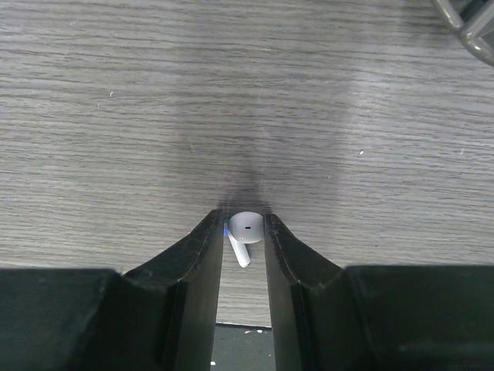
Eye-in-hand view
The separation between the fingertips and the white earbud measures 0.6 centimeters.
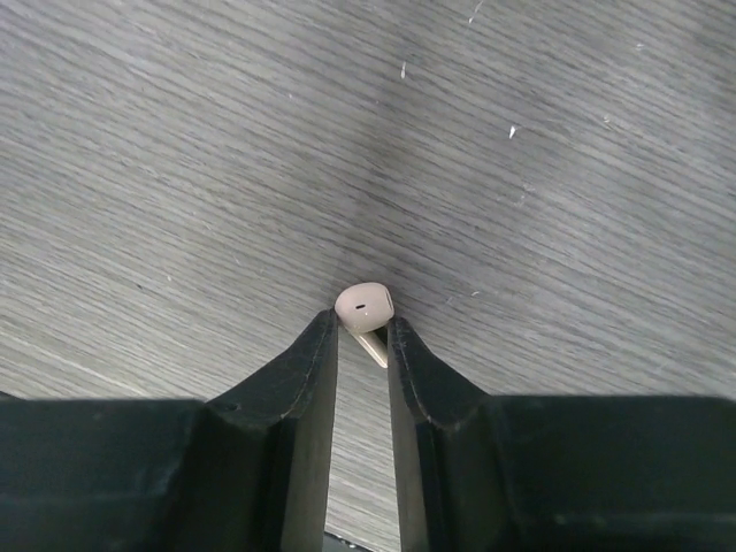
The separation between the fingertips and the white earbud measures 1.0 centimeters.
